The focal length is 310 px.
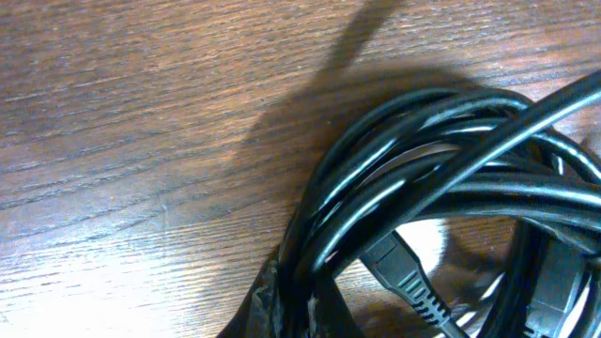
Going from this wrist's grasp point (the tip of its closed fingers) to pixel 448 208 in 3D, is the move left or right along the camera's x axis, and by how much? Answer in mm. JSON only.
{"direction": "right", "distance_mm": 41}

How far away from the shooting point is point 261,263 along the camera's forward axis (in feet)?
0.351

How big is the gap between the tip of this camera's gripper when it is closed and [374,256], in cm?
2.4

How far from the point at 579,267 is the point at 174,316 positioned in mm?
137

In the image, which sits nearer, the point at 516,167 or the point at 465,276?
the point at 516,167

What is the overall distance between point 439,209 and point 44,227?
120 mm

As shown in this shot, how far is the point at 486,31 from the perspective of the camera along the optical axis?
0.311 ft

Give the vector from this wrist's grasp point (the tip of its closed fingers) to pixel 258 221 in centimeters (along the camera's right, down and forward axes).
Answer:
(-1.3, -1.6, 0.8)

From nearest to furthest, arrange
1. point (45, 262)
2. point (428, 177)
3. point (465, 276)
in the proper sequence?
point (428, 177) → point (45, 262) → point (465, 276)

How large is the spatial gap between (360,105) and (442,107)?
2.4cm

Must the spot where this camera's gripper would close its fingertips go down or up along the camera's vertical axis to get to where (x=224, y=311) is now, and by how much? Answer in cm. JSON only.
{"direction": "down", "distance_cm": 1.8}

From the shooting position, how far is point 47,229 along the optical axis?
95 mm

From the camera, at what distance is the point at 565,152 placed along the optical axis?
9.0 centimetres

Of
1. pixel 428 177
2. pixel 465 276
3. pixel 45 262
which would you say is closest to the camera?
pixel 428 177

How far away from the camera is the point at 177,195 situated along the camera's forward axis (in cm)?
9.7

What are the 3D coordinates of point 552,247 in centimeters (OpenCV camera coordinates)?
(8.2, 2.5, 9.8)

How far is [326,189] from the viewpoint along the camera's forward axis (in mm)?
87

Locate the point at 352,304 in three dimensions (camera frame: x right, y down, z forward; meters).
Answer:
(0.020, 0.052, 0.117)

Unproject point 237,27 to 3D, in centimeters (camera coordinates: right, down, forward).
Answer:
(-1.8, -4.0, 8.6)

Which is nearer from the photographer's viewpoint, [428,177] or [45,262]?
[428,177]

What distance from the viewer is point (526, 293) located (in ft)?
0.333

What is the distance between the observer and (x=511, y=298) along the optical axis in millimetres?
106

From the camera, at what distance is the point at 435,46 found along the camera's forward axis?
0.094 m

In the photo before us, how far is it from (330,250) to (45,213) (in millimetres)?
88

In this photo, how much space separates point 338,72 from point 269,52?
0.022 metres

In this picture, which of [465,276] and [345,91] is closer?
[345,91]

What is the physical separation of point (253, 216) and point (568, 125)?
115mm
